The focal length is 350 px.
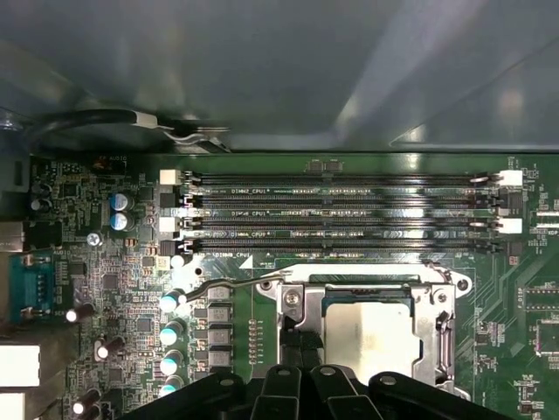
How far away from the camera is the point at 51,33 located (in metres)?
0.066

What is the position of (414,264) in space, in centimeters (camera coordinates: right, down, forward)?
(6.4, 2.4, 16.4)

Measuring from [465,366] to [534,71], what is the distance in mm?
143

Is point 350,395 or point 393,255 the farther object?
point 393,255

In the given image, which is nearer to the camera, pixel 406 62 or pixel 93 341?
pixel 406 62

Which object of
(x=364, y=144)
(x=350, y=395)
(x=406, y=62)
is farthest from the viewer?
(x=364, y=144)

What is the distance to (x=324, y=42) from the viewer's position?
0.067 metres

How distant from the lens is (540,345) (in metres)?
0.166

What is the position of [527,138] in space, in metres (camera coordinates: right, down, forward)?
(0.104, -0.032, 0.143)

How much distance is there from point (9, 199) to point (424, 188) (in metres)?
0.187

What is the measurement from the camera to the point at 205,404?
0.099 m

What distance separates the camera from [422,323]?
15.9 centimetres

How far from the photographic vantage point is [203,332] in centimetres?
16.5

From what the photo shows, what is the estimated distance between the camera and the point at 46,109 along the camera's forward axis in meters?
0.104

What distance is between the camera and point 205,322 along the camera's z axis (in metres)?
0.165

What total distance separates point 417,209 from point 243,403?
113mm

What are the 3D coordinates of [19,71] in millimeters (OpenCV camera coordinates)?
(-62, -34, 81)

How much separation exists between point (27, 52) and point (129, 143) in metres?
0.079

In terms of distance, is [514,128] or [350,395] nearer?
[350,395]

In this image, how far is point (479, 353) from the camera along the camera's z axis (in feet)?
0.546

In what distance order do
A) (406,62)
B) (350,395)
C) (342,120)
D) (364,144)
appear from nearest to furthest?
1. (406,62)
2. (350,395)
3. (342,120)
4. (364,144)

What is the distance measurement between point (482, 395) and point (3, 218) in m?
0.234

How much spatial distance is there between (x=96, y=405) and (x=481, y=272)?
0.193 meters
